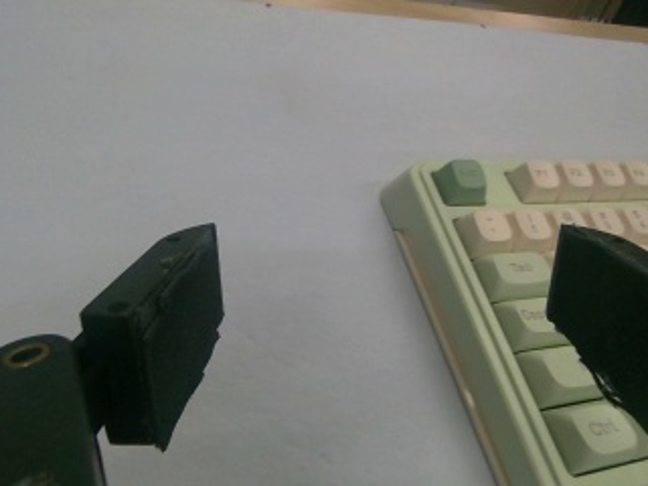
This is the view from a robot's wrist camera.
pixel (551, 448) z distance from camera: 0.12 m
range to pixel (412, 373): 0.16 m
pixel (450, 23) / pixel (316, 294) distance: 0.33 m
measured depth of pixel (450, 23): 0.39 m
